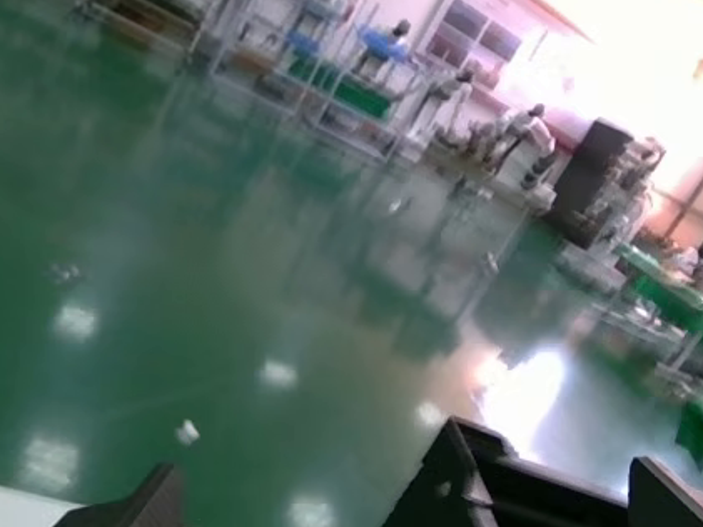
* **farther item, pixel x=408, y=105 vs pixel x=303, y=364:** pixel x=408, y=105
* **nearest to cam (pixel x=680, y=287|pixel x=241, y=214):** pixel x=241, y=214
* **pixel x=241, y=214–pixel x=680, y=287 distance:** 4.0 m
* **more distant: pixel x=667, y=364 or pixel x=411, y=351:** pixel x=667, y=364
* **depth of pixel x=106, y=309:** 2.3 m
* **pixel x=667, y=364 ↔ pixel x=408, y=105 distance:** 3.8 m
